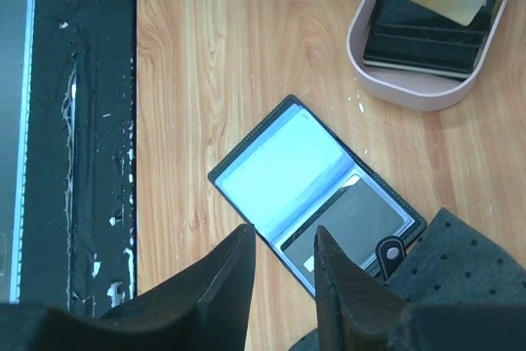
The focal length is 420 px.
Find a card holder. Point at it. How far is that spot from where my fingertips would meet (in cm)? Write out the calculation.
Where the fingertips would meet: at (281, 235), depth: about 14.9 cm
Card holder: at (307, 178), depth: about 34.1 cm
Ahead = object depth - fingertip depth = 34.1 - 14.9 = 19.2 cm
Right of the fingertips: about 1.4 cm
Down from the fingertips: about -2.1 cm
Distance = sqrt(ahead^2 + right^2 + down^2) = sqrt(19.2^2 + 1.4^2 + (-2.1)^2) = 19.4 cm
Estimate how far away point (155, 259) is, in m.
0.366
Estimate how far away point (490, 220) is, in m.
0.313
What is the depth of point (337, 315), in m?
0.074
